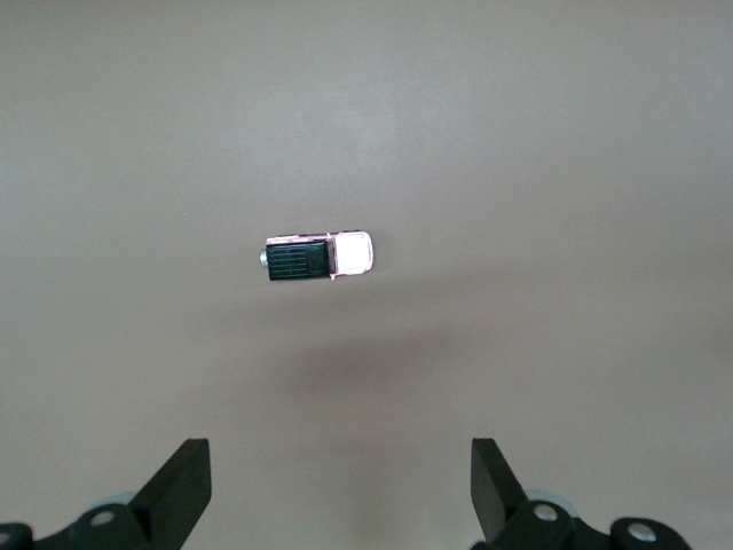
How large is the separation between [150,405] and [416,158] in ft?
1.54

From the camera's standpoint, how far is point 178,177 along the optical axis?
53.6 centimetres

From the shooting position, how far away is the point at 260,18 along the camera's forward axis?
1.659 ft

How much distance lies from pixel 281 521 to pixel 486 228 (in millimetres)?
490

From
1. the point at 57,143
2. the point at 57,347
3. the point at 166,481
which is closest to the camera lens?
the point at 166,481

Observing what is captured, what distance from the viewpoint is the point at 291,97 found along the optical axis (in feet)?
1.71

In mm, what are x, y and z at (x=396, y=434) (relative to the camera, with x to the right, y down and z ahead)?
(36, 209, 599)

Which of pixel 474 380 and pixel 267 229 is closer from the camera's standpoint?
pixel 267 229

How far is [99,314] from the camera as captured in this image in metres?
0.56

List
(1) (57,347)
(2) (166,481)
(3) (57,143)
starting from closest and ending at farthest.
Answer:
(2) (166,481), (3) (57,143), (1) (57,347)

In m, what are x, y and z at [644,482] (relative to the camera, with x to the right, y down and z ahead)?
(0.383, 0.284, 0.615)

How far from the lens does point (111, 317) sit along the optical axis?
1.857 ft

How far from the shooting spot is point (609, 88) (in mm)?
523

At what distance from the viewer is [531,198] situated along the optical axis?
1.789ft

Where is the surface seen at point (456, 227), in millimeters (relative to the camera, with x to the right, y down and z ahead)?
(107, -65, 551)

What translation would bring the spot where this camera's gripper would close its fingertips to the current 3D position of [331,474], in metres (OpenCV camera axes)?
(-0.043, 0.206, 0.444)

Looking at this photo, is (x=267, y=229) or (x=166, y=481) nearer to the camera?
(x=166, y=481)

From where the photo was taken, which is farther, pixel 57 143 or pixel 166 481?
pixel 57 143

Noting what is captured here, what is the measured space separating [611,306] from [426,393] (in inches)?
10.41

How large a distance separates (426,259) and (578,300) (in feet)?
0.67

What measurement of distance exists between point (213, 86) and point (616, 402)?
0.65m

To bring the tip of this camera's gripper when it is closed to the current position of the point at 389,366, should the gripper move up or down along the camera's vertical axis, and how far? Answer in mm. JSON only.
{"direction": "down", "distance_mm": 50}

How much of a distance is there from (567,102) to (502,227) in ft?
0.54

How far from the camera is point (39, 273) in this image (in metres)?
0.55

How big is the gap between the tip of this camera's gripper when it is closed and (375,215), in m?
0.41

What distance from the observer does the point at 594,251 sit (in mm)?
558

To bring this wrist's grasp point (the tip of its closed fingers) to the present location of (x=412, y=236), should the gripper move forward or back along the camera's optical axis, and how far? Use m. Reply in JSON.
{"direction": "forward", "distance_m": 0.389}
